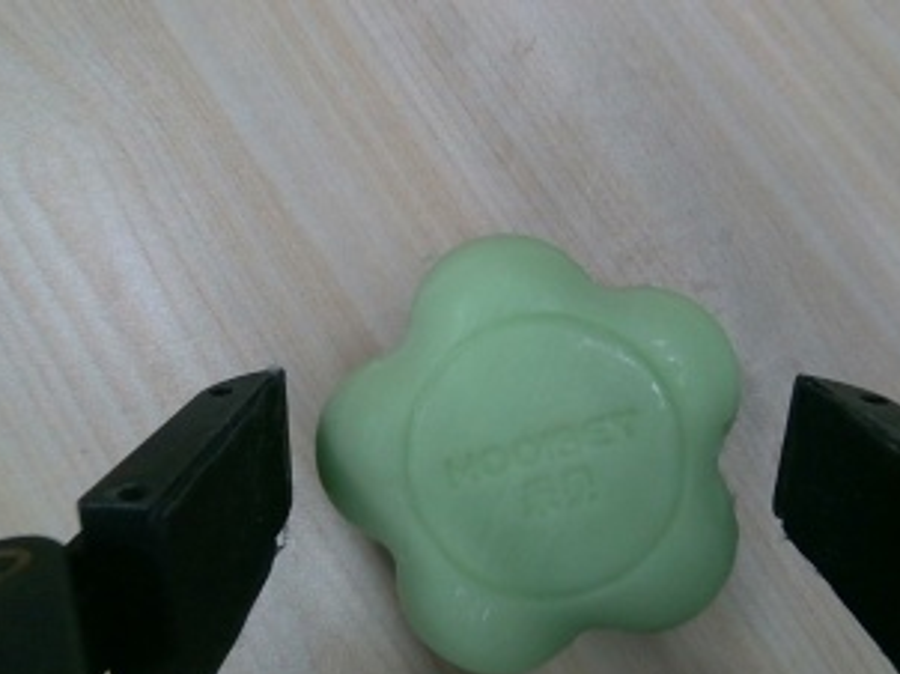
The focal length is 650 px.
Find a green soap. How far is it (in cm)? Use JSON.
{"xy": [520, 439], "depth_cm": 8.9}
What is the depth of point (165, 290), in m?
0.125
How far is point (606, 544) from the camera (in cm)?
8.9
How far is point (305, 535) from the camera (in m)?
0.124
